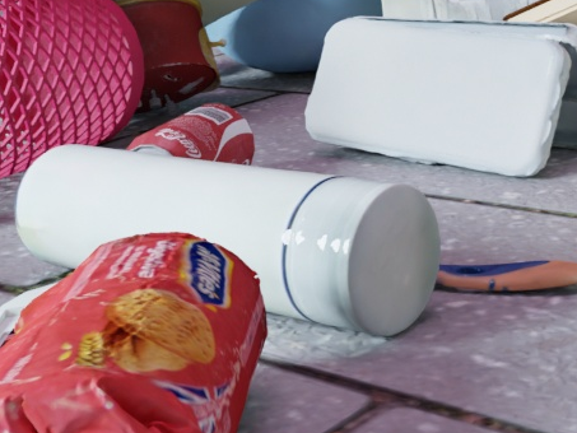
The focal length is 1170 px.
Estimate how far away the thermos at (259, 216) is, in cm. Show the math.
Edges: (16, 197), (436, 269)
Actual size across the line of sight ≈ 20.4 cm
Size in the image = √((436 - 16)² + (269 - 197)²) = 426 px
Depth = focal length × actual size / size in the image = 1170 × 20.4 / 426 = 56.0 cm
